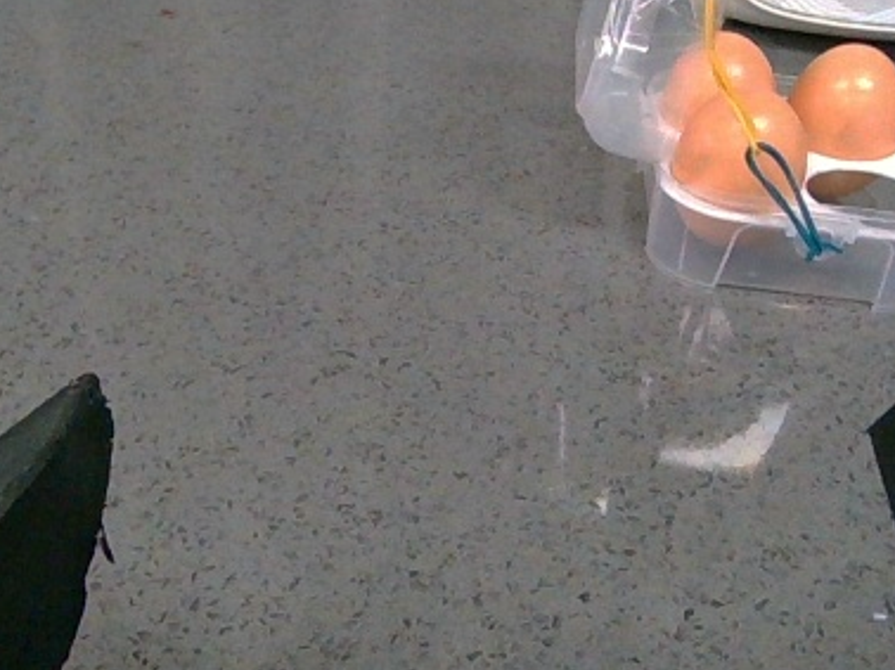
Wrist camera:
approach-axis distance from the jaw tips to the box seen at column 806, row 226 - 0.18 m.
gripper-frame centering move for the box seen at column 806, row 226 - 0.12 m right; 0.08 m down.
